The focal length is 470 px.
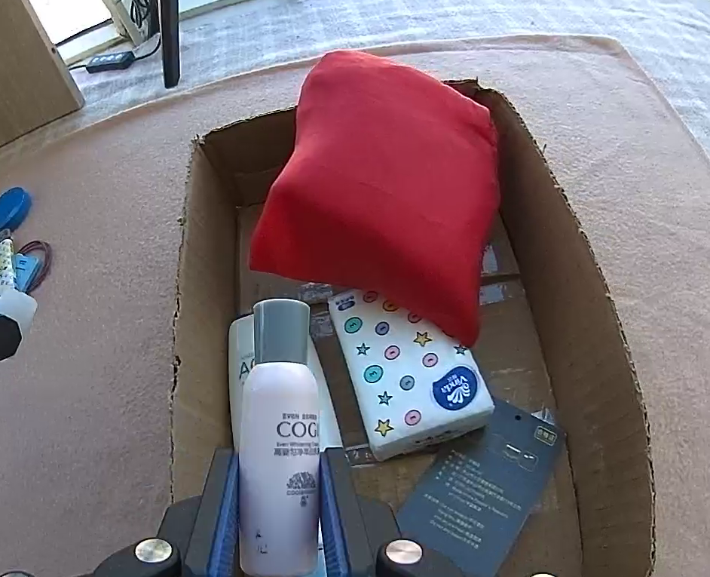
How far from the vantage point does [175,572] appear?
67 mm

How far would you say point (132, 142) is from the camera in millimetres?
348

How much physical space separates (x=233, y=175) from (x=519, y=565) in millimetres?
251

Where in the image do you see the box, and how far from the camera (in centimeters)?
(607, 363), 16.2 centimeters

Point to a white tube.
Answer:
[246,370]

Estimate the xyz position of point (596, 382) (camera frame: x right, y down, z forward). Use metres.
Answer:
(0.100, 0.035, 0.171)

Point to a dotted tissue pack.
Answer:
[408, 378]

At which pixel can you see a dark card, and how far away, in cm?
[487,491], 18.0 cm

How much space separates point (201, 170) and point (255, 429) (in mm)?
165

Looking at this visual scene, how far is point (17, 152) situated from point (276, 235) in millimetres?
400

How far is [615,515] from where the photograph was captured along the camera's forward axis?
145 millimetres

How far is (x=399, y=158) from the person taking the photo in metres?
0.19

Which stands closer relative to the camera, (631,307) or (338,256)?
(338,256)

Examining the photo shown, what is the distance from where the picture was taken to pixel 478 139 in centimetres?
20.6

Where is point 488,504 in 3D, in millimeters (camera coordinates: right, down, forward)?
(59, 88, 176)

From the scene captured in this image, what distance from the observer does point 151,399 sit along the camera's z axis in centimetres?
23.1

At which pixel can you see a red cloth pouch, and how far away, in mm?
[381,189], 185 mm

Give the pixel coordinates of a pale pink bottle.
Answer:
(281, 461)

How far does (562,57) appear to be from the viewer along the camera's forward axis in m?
0.34

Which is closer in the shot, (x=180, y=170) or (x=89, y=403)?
(x=89, y=403)

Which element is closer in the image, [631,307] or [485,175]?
[485,175]

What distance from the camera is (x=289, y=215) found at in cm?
18.3

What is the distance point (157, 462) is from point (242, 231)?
0.14m
